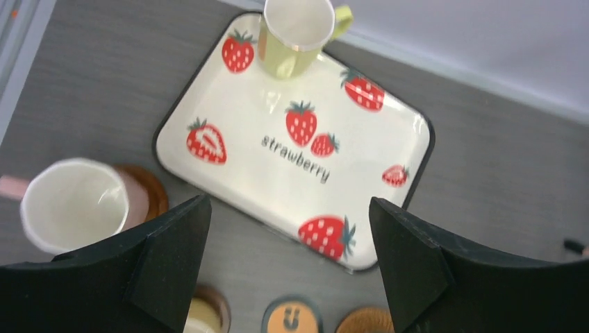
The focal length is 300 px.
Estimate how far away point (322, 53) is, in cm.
45.2
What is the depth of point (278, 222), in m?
0.41
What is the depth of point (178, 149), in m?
0.39
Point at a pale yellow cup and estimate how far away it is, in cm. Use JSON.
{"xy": [295, 35], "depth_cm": 34.4}
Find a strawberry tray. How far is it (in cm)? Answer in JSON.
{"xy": [305, 173], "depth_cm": 42.9}
